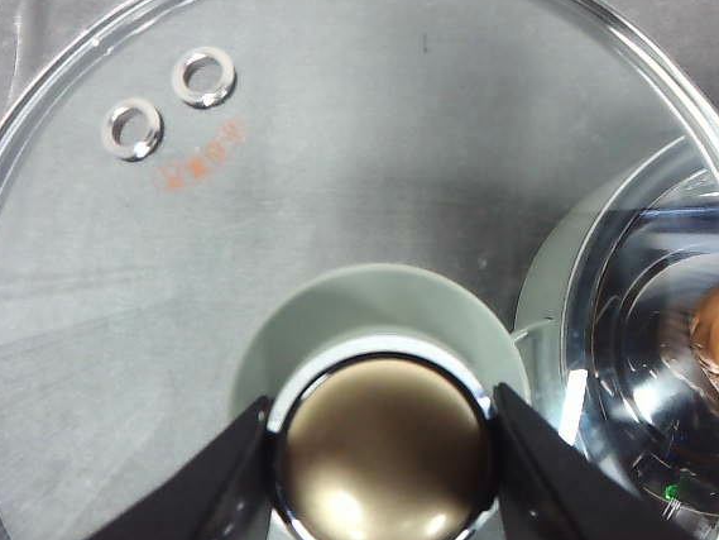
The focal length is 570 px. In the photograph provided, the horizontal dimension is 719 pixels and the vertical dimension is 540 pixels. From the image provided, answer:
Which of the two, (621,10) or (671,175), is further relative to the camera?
(621,10)

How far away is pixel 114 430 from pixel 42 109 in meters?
0.293

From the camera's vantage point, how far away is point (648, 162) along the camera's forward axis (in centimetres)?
26.8

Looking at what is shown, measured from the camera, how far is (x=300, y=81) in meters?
0.450

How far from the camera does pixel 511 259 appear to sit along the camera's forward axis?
409 mm

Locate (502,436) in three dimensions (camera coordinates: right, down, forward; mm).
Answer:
(23, 27, 92)

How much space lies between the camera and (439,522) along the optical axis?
7.9cm

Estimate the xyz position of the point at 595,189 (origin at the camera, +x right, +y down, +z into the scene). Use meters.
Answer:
(0.171, -0.059, 0.408)

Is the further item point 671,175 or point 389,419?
point 671,175

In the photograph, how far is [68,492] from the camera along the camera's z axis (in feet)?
1.396

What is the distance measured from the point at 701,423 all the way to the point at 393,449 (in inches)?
12.95

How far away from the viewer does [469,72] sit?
0.433m

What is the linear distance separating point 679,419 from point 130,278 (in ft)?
1.276

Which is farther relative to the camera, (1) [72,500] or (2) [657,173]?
(1) [72,500]

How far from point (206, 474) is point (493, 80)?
0.410 m

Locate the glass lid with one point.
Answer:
(353, 154)

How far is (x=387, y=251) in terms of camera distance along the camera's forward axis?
1.385 ft

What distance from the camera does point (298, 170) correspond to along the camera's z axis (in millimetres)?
440
